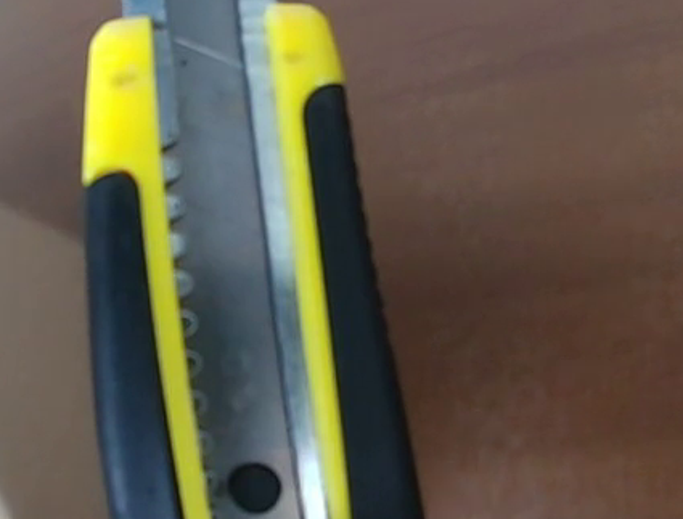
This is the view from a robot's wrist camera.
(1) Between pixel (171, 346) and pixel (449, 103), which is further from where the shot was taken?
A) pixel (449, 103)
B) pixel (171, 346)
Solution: A) pixel (449, 103)
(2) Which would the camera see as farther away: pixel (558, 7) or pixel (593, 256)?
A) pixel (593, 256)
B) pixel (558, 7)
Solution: B) pixel (558, 7)
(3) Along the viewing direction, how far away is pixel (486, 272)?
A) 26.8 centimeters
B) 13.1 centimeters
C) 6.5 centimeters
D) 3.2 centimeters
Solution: A) 26.8 centimeters
